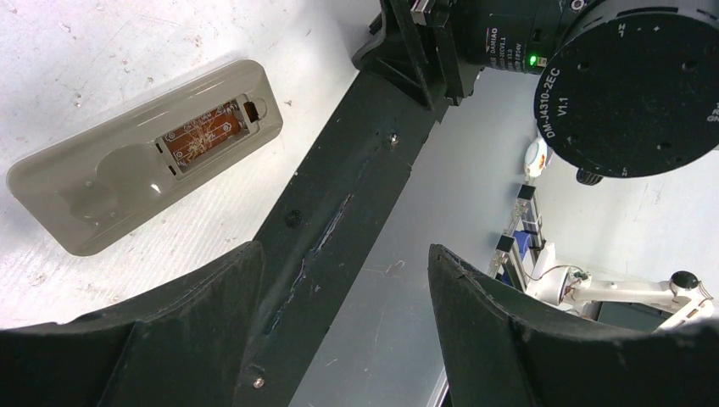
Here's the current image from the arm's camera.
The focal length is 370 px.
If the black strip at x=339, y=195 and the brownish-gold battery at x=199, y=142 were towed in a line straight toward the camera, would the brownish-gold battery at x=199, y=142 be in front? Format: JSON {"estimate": "yes"}
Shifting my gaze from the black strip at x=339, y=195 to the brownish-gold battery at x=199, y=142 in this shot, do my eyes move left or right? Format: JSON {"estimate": "left"}
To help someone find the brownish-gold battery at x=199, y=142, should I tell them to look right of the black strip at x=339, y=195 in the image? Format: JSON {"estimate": "no"}
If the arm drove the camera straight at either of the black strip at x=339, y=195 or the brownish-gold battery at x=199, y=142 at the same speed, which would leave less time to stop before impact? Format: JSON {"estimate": "the brownish-gold battery"}
